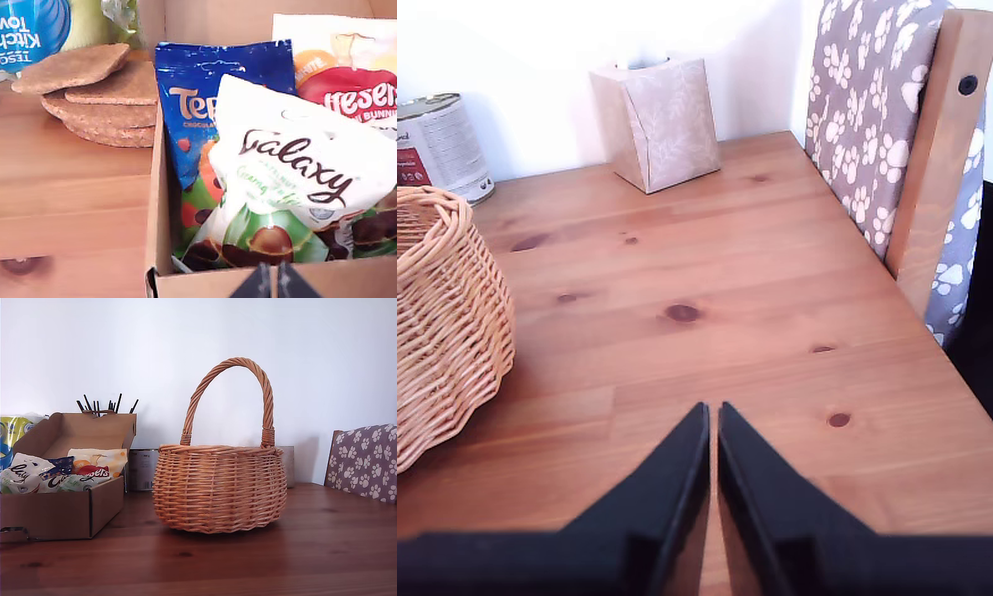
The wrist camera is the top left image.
- If I'm looking through this camera, how far away is the white Galaxy bag @ 311,167, in cm?
- 26.1 cm
- From the camera's point of view, which is nearer: the dark blue bag @ 198,98 or the cardboard box @ 339,291?
- The cardboard box
- I want to know how far the cardboard box @ 339,291 is from the white Galaxy bag @ 311,167. Answer in cm.
- 6.3 cm
- how far away is the red logo @ 356,77 from the camera in this shot
Answer in cm.
- 38.1 cm
- Estimate the camera's range to the spot at pixel 355,95. Answer in cm.
- 37.2 cm
- camera to the spot at pixel 370,106 longer than camera to the spot at pixel 150,159?
- No
- Compare the spot at pixel 182,48 with the spot at pixel 79,61: which one is closer to the camera?
- The spot at pixel 182,48
